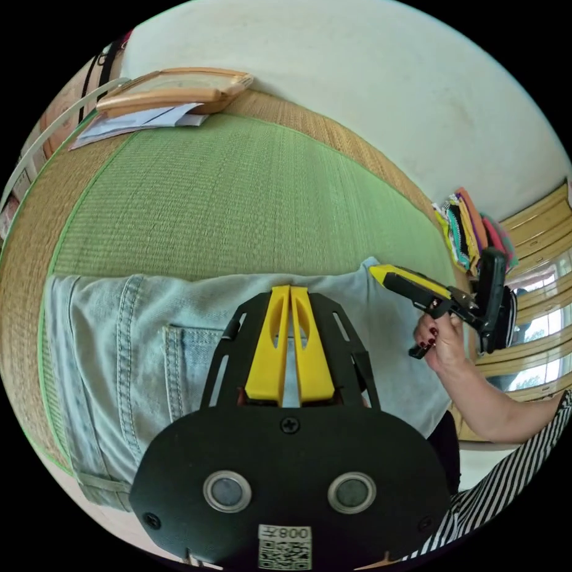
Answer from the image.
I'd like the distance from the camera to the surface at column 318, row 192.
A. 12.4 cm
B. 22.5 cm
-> B
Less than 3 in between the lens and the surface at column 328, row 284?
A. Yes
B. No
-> B
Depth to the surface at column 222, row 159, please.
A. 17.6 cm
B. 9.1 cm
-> A
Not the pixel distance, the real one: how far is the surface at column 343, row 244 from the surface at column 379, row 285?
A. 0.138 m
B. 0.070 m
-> B
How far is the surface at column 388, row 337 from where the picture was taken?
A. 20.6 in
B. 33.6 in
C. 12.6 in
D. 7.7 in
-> D
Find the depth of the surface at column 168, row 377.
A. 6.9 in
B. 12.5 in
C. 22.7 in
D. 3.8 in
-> D
